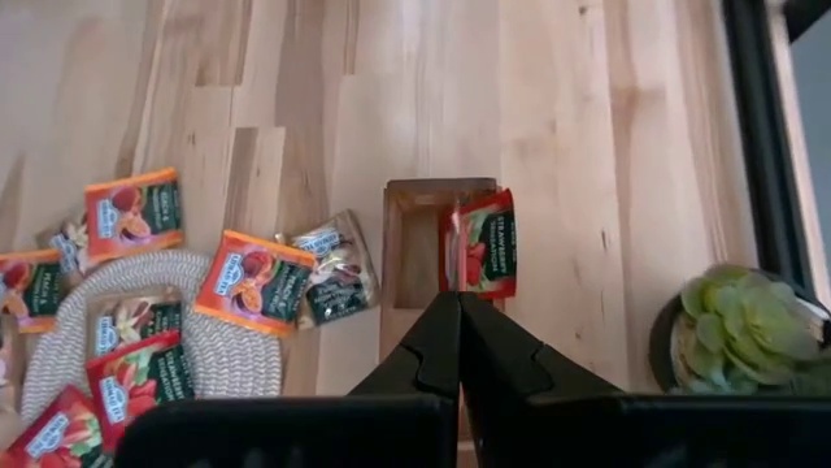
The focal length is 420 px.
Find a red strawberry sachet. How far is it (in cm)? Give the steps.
Pixel: (139, 376)
Opposite edges: (95, 406), (189, 372)
Size in the image = √((189 - 95)² + (406 - 372)²) = 100 px
Real size ≈ 7.3 cm
Distance = focal length · real size / size in the image = 420 · 7.3 / 100 = 30.7 cm
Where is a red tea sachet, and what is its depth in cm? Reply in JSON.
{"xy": [477, 226], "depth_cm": 27.2}
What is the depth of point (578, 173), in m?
0.324
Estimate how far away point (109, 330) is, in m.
0.311
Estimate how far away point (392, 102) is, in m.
0.350
